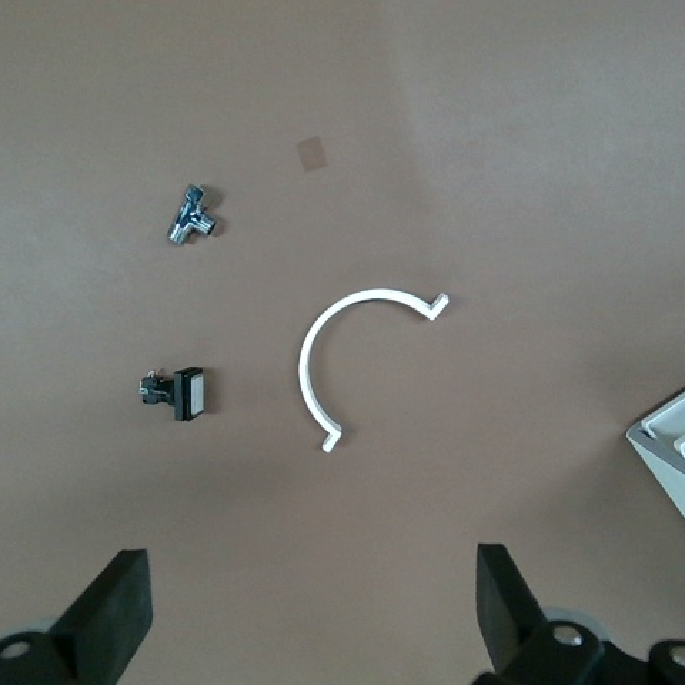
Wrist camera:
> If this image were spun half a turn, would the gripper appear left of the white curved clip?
No.
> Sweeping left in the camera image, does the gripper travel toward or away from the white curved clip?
Away from.
